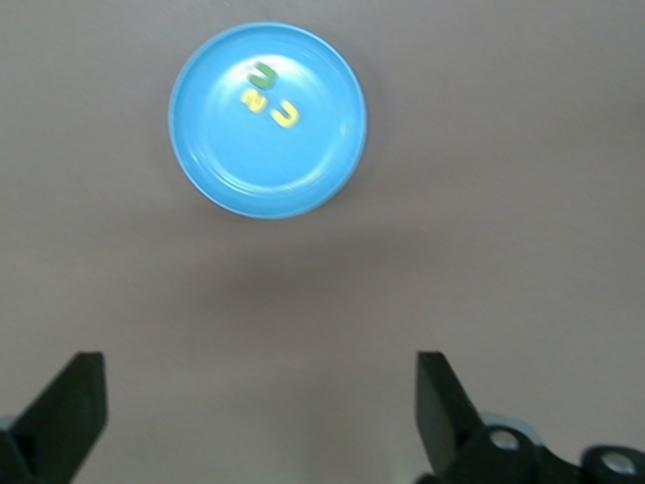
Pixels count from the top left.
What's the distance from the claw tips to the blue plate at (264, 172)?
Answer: approx 399 mm
